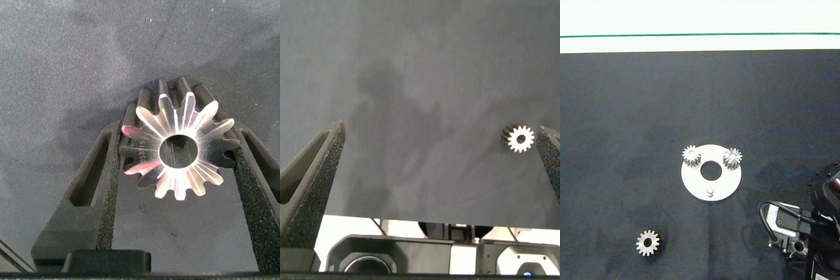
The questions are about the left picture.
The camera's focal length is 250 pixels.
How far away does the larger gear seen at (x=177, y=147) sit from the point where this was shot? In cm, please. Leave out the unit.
11.3
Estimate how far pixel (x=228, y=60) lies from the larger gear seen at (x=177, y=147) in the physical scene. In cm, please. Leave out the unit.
4.6
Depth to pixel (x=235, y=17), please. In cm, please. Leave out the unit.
10.6
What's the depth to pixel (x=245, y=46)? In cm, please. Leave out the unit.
11.1
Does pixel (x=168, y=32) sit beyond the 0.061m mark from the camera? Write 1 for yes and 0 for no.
1
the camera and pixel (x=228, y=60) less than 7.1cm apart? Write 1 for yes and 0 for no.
0
